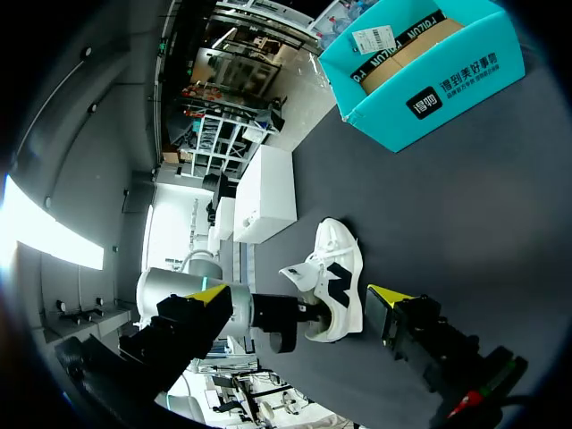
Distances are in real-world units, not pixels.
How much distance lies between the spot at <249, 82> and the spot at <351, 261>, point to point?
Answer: 5.26 metres
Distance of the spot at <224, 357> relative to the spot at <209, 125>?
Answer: 3.75 metres
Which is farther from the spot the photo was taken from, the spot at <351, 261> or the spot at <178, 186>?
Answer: The spot at <178, 186>
